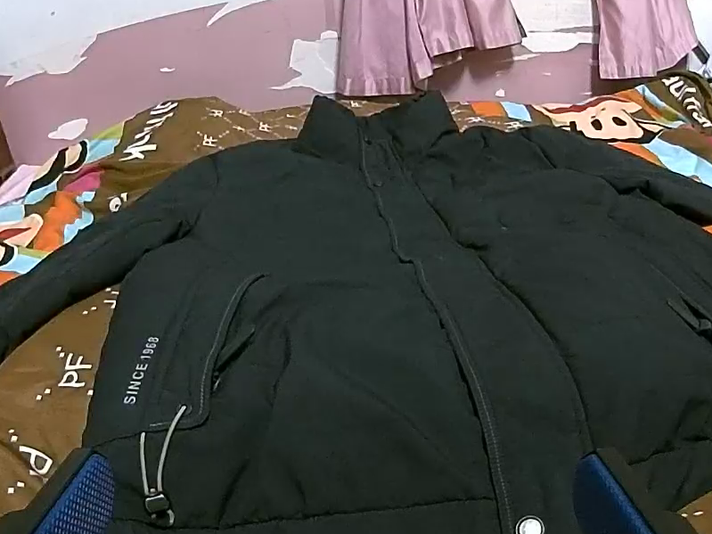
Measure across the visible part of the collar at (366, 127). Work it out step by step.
True size ≈ 21.0 cm
Edges: (301, 130), (456, 124)
Apparent size = √((456 - 301)² + (130 - 124)²) = 155 px
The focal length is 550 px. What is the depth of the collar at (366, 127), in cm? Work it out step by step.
Depth = focal length × true size / apparent size = 550 × 21.0 / 155 = 74.5 cm
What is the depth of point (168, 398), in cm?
23.1
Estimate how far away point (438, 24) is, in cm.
121.8
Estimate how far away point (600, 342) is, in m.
0.27
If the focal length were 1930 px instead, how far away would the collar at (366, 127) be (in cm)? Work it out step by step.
Depth = focal length × true size / apparent size = 1930 × 21.0 / 155 = 261.5 cm
